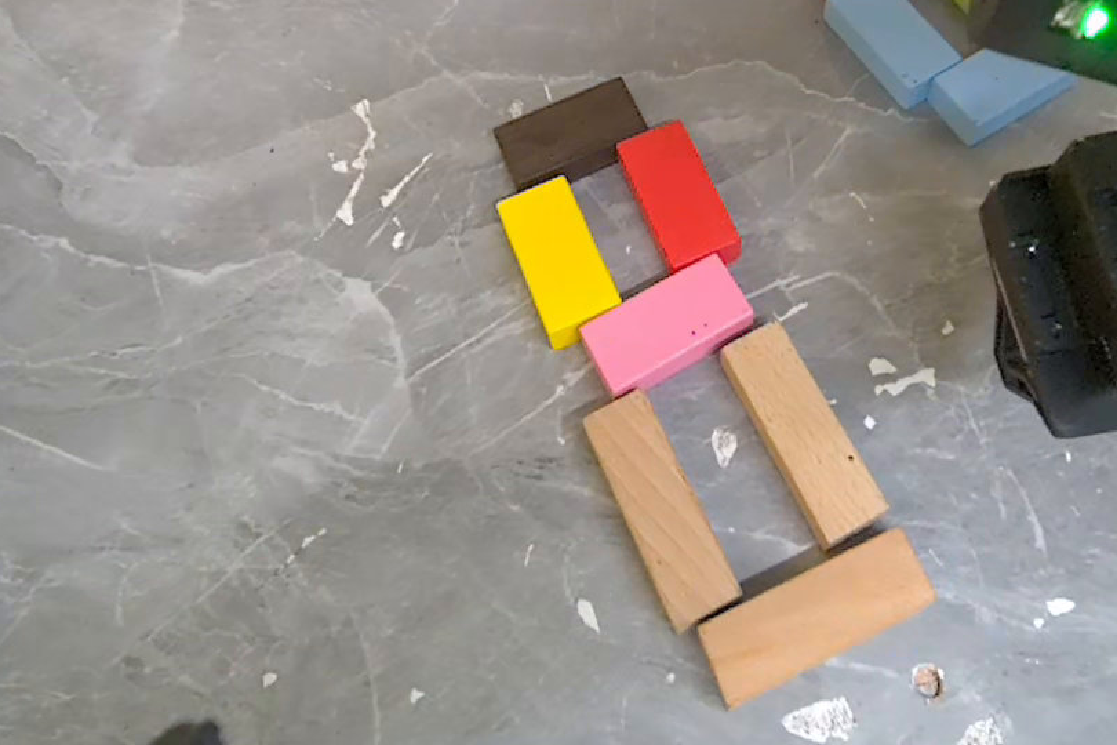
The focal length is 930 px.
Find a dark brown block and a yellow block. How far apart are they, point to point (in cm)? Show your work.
Dark brown block: at (566, 140), depth ≈ 38.3 cm
Yellow block: at (548, 232), depth ≈ 36.2 cm
Gap across the image ≈ 3.7 cm
Depth gap = 38.3 − 36.2 = 2.1 cm
Distance = √(gap across the image² + depth gap²) = √(3.7² + 2.1²) = 4.3 cm
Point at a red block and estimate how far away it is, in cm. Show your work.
Position in the image: (686, 215)
Opposite edges: (646, 131), (705, 255)
Span in pixels = √((705 − 646)² + (255 − 131)²) = 137 px
Physical span ≈ 5.7 cm
Depth = focal length × physical span / span in pixels = 930 × 5.7 / 137 = 38.7 cm
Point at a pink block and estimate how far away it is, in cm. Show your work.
Position in the image: (686, 312)
Opposite edges: (597, 366), (738, 287)
Span in pixels = √((738 − 597)² + (366 − 287)²) = 162 px
Physical span ≈ 5.9 cm
Depth = focal length × physical span / span in pixels = 930 × 5.9 / 162 = 33.9 cm
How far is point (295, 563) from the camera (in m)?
0.32
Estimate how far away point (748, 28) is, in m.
0.42
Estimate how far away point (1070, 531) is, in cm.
31.6
